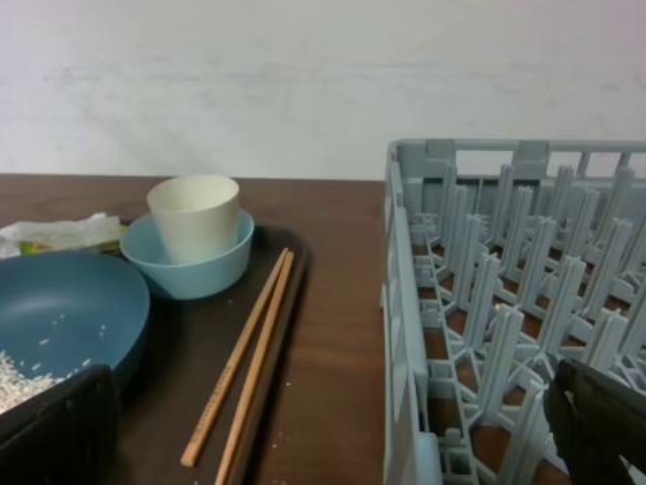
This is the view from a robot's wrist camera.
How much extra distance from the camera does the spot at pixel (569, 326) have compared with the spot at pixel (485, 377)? 7.0 cm
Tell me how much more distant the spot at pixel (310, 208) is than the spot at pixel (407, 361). 35.4 cm
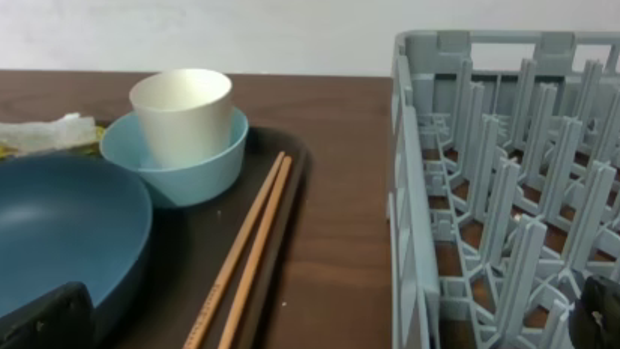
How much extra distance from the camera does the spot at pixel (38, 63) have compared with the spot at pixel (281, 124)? 15.1 cm
